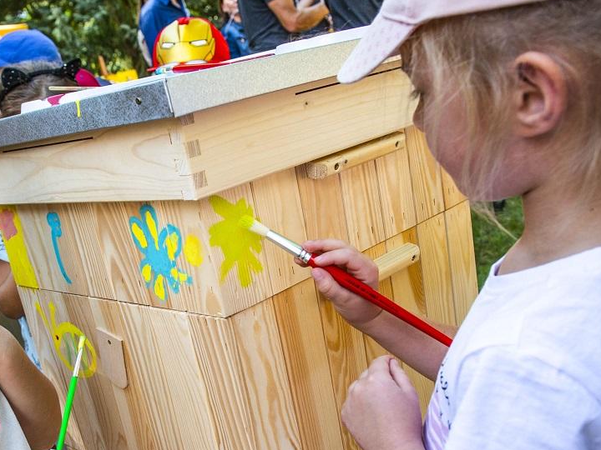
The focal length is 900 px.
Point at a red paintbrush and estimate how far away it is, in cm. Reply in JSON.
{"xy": [347, 280], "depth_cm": 81.1}
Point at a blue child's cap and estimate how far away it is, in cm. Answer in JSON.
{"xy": [16, 51], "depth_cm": 177.9}
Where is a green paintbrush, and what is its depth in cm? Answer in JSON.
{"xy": [64, 419], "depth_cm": 81.0}
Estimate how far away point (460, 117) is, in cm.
62.3
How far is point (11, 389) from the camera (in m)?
0.902
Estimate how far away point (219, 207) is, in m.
0.820
